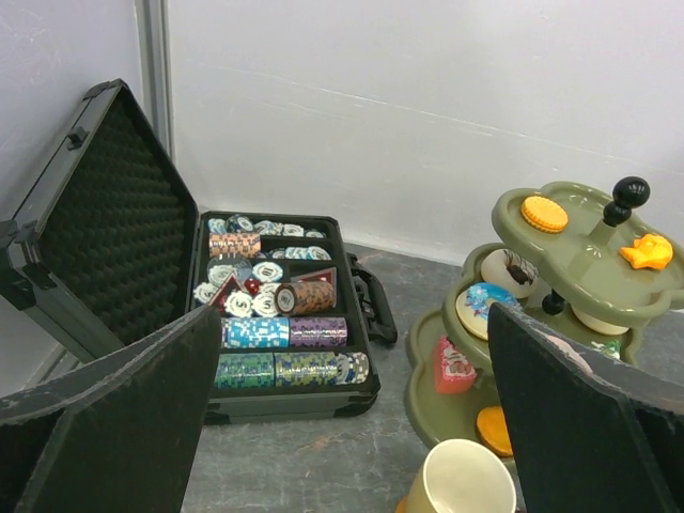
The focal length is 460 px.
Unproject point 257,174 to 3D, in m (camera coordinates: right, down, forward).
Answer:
(-0.140, -0.135, 0.771)

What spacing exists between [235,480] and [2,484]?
17.54 inches

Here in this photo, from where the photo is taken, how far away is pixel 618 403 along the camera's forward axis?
7.3 cm

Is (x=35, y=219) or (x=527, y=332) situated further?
(x=35, y=219)

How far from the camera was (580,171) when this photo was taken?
0.69 m

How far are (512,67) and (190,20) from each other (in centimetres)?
44.4

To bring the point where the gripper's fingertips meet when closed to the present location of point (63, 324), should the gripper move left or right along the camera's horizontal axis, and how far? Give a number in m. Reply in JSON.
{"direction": "left", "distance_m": 0.217}

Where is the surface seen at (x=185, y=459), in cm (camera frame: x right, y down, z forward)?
(-4.0, 5.2, 11.9)

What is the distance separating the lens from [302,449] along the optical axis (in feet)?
1.61

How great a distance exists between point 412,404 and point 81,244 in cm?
38.4

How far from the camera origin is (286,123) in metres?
0.71

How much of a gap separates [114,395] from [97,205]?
0.42 meters

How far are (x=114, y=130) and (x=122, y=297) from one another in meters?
0.20

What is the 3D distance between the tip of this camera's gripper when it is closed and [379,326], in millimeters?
472

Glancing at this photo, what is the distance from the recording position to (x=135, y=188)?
550mm

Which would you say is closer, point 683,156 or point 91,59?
point 91,59

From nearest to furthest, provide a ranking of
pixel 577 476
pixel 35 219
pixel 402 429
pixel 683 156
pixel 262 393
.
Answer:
1. pixel 577 476
2. pixel 35 219
3. pixel 262 393
4. pixel 402 429
5. pixel 683 156

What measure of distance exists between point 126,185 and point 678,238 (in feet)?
2.72

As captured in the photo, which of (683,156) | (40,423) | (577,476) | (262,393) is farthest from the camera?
(683,156)

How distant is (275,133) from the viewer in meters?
0.72

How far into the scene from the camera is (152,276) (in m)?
0.52

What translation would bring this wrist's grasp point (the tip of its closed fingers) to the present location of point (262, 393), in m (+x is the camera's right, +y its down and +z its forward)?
(-0.085, 0.123, 0.330)

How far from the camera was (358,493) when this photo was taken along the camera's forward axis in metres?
0.47

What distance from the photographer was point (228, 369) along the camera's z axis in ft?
1.57

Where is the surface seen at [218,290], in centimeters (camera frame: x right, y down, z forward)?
(-14.9, 4.1, 56.7)

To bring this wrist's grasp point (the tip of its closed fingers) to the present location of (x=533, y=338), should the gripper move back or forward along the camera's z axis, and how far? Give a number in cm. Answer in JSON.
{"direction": "back", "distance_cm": 4.0}

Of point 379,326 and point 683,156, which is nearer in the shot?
point 379,326
